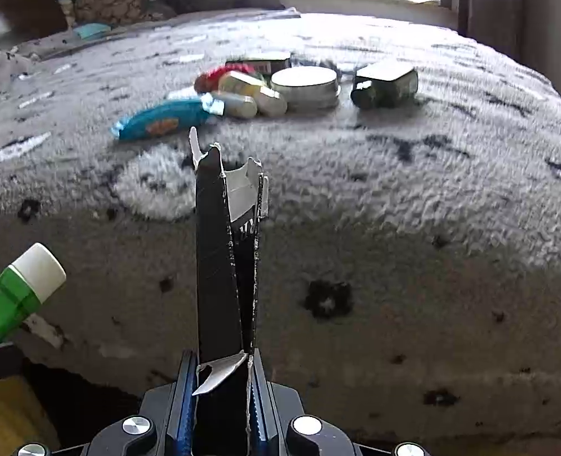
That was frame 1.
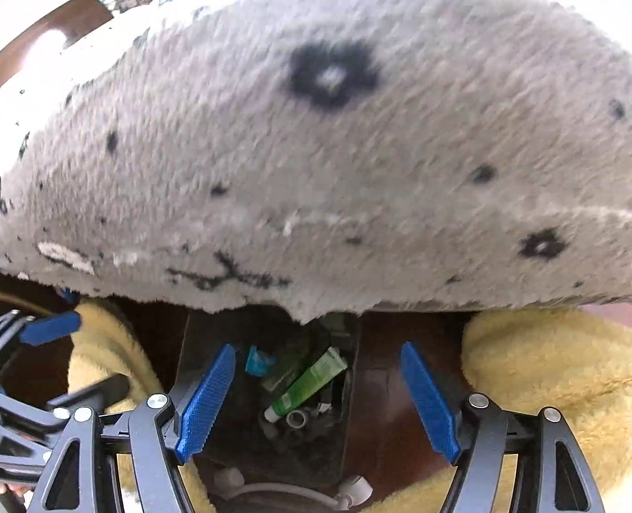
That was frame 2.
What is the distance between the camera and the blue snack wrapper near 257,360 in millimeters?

417 mm

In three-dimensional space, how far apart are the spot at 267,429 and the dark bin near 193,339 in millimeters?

208 mm

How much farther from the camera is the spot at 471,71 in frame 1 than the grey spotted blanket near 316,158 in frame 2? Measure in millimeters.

406 mm

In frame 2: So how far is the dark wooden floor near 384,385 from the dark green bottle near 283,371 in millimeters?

158 mm

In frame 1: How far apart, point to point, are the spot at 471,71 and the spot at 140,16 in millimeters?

1653 mm

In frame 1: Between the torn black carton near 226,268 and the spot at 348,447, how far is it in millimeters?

66 mm

